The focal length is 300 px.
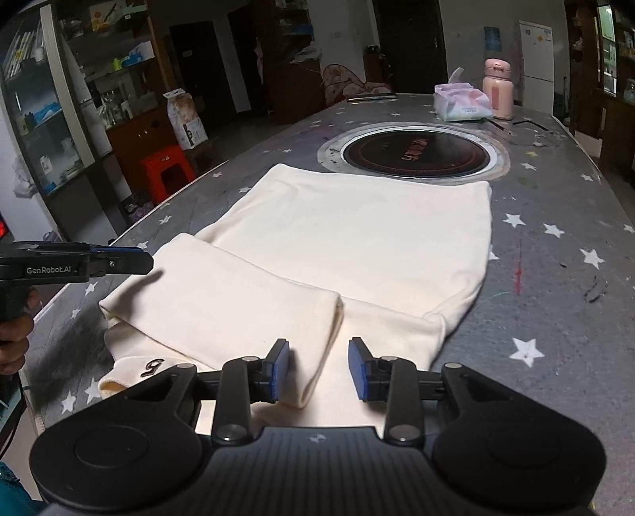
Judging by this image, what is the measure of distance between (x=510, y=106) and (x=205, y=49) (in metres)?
5.147

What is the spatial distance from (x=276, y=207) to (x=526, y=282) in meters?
0.264

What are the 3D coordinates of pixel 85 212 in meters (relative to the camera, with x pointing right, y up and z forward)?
(-1.506, 0.403, 1.443)

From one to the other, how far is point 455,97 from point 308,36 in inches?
159.73

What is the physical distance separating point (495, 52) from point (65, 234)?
538.4 cm

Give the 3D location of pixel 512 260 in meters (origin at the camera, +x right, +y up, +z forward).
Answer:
(0.164, 0.011, 0.210)

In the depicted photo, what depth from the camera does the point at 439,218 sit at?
0.840 feet

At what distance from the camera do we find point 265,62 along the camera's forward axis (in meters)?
3.112

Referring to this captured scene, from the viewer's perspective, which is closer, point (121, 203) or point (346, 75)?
point (121, 203)

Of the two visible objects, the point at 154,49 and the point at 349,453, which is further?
the point at 154,49

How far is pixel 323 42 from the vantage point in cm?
326.1

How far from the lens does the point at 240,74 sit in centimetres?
390.7

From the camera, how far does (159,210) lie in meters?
0.428

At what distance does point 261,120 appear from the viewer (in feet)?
13.290

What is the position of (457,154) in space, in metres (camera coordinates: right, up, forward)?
(0.219, 0.187, 0.396)

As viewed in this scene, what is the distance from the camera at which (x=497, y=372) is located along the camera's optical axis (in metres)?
0.147

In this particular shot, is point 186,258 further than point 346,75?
No

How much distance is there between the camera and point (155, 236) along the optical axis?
1.169ft

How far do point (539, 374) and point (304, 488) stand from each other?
0.563 ft

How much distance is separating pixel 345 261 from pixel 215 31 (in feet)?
18.158

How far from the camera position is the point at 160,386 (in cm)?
7.0

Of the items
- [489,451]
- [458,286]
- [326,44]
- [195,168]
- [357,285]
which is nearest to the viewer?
[489,451]

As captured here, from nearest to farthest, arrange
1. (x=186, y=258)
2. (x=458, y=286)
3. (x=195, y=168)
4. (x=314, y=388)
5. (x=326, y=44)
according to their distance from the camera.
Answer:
(x=314, y=388) < (x=458, y=286) < (x=186, y=258) < (x=195, y=168) < (x=326, y=44)
